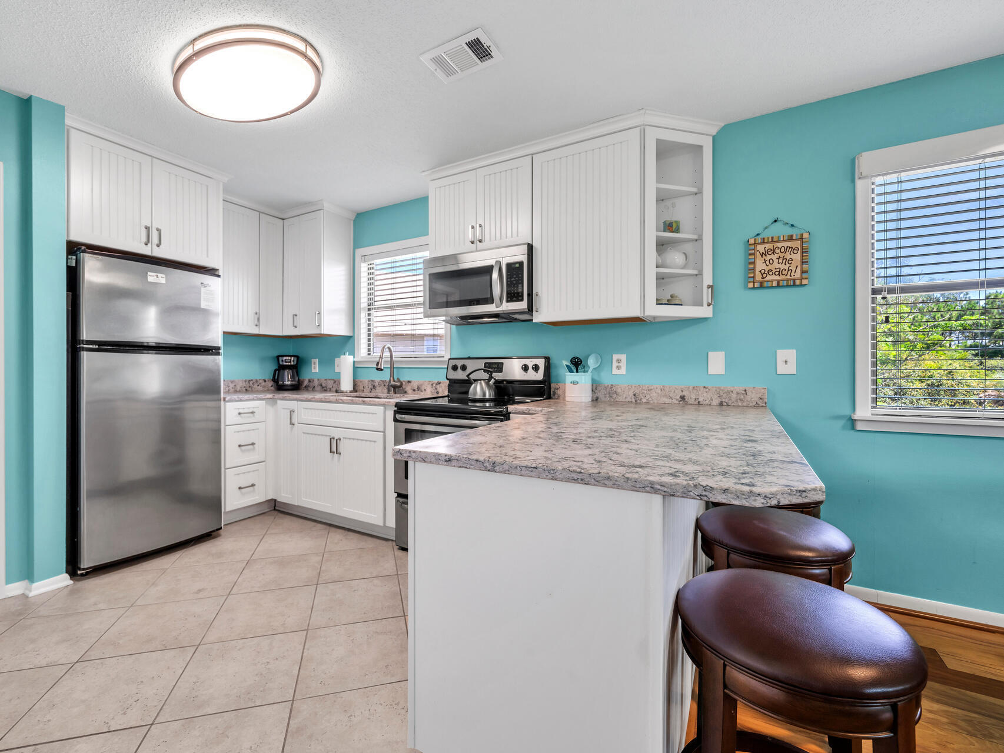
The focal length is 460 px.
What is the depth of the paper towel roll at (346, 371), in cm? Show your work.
Edges: (345, 354), (345, 392)
Real size ~ 30.8 cm
Size in the image = 392 - 354 = 38 px
Distance from the camera = focal length * real size / size in the image = 460 * 30.8 / 38 = 372.8 cm
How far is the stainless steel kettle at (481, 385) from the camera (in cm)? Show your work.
Edges: (484, 364), (484, 401)
Real size ~ 21.8 cm
Size in the image = 401 - 364 = 37 px
Distance from the camera = focal length * real size / size in the image = 460 * 21.8 / 37 = 271.0 cm
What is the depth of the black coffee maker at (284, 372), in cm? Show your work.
Edges: (285, 354), (285, 390)
Real size ~ 31.0 cm
Size in the image = 390 - 354 = 36 px
Distance from the camera = focal length * real size / size in the image = 460 * 31.0 / 36 = 396.1 cm
